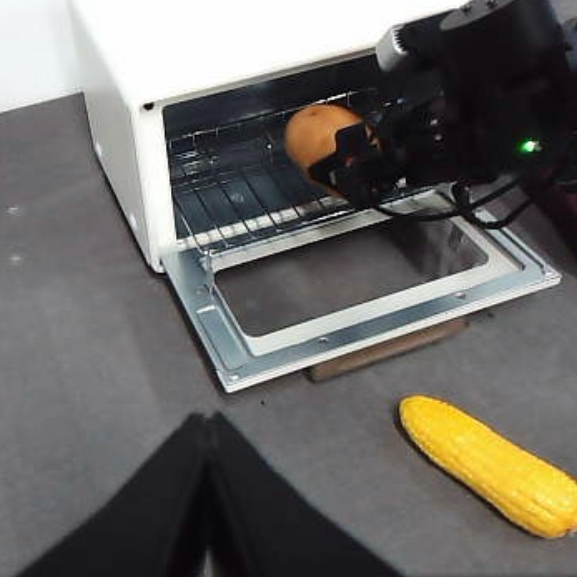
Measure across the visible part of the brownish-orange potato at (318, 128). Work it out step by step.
Physical size ≈ 6.0 cm
Opposite edges: (291, 158), (338, 106)
Size in the image = √((338 − 291)² + (158 − 106)²) = 70 px
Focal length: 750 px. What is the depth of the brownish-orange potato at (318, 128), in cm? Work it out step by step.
Distance = focal length × physical size ÷ size in the image = 750 × 6.0 ÷ 70 = 64.3 cm
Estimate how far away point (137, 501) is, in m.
0.096
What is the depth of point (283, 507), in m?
0.094
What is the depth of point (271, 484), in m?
0.101
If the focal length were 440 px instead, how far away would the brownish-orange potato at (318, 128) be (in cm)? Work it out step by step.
Distance = focal length × physical size ÷ size in the image = 440 × 6.0 ÷ 70 = 37.7 cm
